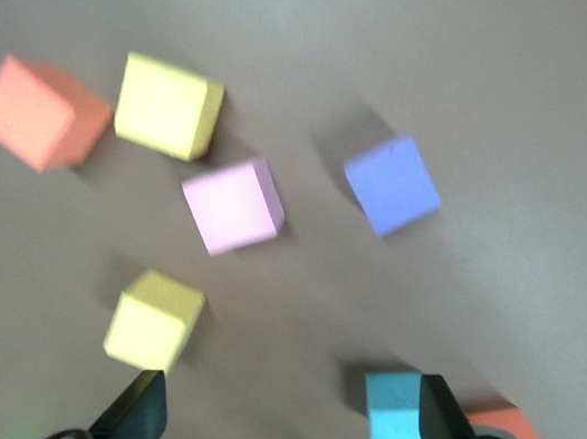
As for the surface at <115, 430> and the surface at <414, 255>, the farther away is the surface at <414, 255>.
The straight-line distance between the surface at <115, 430> and the surface at <103, 273> is 36.4 centimeters.
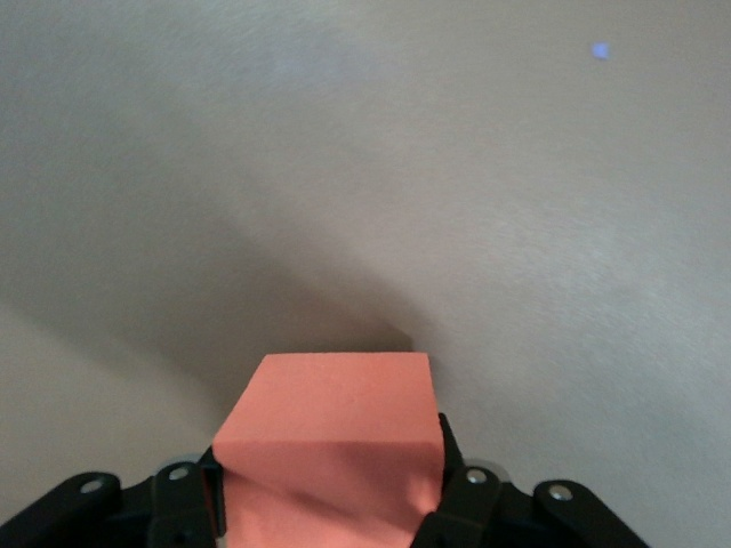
As for the surface at <330, 174> and the surface at <302, 395>, the farther away is the surface at <330, 174>.
The straight-line distance between the surface at <581, 210> and the surface at <556, 348> is 5.4 centimeters.
